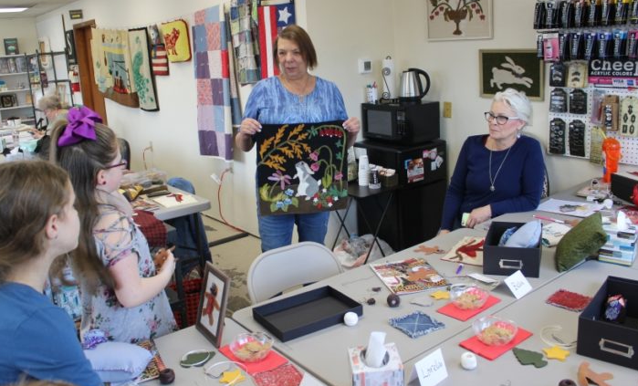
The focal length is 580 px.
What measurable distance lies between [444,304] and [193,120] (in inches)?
176

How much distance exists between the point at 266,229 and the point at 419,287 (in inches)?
48.2

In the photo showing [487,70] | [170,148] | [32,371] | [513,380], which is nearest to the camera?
[32,371]

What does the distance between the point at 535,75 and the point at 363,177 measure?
49.7 inches

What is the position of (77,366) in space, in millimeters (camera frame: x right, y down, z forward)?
(-541, 388, 1290)

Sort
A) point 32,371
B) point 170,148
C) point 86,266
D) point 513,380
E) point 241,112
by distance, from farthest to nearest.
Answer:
1. point 170,148
2. point 241,112
3. point 86,266
4. point 513,380
5. point 32,371

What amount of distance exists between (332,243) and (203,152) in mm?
1818

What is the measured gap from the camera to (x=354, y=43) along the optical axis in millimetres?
4207

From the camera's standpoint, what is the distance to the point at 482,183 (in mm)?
3058

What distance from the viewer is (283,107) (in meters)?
2.99

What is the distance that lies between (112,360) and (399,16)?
3.57 metres

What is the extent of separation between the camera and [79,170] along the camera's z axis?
1.82 meters

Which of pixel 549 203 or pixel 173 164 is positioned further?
pixel 173 164

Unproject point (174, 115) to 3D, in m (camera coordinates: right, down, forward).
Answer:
(-1.58, -0.85, 6.33)

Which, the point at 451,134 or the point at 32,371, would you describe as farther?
the point at 451,134

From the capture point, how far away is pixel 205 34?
514cm

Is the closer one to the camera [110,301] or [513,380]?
[513,380]

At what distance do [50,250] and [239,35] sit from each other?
351 cm

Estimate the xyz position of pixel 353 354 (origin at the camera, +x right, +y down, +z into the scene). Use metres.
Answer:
(0.08, 0.38, 1.35)

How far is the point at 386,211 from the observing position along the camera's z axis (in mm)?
4107

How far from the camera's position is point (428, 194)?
13.9ft

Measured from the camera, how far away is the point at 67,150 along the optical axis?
182cm

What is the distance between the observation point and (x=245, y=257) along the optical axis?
480 centimetres
